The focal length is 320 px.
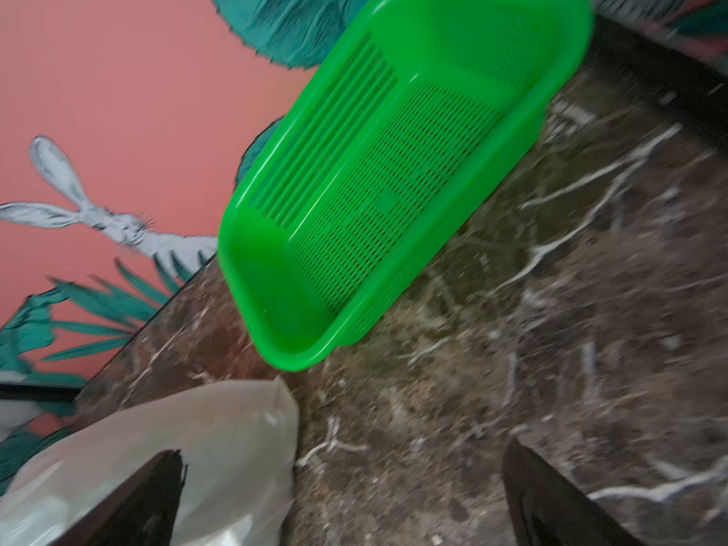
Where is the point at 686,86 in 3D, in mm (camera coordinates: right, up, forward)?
(264, 143, 294)

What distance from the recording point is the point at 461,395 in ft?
0.975

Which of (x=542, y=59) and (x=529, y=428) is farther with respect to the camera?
(x=542, y=59)

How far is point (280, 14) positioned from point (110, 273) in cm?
51.4

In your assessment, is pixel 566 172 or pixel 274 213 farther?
pixel 274 213

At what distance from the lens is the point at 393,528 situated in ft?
0.950

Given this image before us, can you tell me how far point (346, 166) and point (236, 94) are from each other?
18.6 centimetres

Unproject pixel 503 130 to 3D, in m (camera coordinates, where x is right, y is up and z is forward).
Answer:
(0.100, 0.096, 0.247)

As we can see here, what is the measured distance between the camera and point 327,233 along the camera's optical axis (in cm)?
44.2

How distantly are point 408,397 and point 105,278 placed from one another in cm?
60.8

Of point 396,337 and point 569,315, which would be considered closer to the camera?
point 569,315

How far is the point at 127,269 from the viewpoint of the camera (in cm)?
58.3

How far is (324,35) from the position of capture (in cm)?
44.5

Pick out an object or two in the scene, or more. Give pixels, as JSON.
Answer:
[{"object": "green mesh basket", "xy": [379, 186]}, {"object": "bag", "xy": [190, 435]}]

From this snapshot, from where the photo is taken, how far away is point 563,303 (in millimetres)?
280

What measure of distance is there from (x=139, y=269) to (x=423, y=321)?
564 millimetres

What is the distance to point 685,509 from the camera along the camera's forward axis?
0.697ft

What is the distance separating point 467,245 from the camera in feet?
1.113
